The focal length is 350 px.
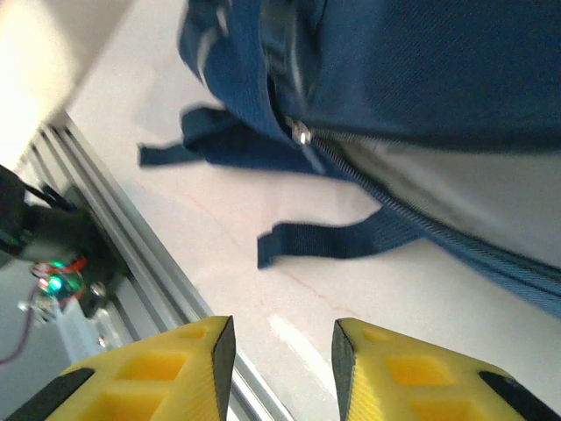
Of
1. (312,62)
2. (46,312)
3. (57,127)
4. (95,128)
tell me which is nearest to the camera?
(312,62)

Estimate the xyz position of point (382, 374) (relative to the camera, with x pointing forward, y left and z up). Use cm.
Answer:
(6.4, -1.9, -3.0)

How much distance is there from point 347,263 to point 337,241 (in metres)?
0.016

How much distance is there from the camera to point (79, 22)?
560 mm

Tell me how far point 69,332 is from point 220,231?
23.3 cm

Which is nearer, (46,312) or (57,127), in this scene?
(46,312)

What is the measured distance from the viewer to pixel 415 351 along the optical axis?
7.1 cm

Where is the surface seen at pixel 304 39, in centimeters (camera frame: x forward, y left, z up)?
(14.5, -1.1, 7.3)

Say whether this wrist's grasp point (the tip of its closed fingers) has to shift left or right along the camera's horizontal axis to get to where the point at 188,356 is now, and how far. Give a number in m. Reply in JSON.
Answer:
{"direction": "left", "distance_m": 0.020}

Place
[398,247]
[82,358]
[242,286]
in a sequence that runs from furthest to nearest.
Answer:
[82,358] > [242,286] > [398,247]

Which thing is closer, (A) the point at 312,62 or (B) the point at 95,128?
(A) the point at 312,62

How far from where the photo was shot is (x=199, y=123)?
11.45 inches

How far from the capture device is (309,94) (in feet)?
0.500

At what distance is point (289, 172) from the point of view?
27.2 cm

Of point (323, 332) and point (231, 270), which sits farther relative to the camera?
point (231, 270)

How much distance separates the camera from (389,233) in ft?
0.686

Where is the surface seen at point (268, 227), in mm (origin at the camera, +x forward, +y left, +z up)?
(269, 8, -13)

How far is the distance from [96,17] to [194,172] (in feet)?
1.415

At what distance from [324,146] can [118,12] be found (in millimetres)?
600

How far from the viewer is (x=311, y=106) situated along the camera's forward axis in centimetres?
15.4

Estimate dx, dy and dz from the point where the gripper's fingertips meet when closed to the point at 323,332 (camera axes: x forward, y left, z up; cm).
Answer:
(12.7, -2.8, -4.5)

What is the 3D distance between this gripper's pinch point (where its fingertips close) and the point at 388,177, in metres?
0.095

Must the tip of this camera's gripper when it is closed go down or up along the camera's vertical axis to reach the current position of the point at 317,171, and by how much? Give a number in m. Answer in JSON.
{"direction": "up", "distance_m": 0.062}

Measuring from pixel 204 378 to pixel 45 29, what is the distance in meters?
0.668

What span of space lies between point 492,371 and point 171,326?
0.276 m

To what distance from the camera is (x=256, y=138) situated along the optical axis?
0.276 m

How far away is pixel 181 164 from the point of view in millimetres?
352
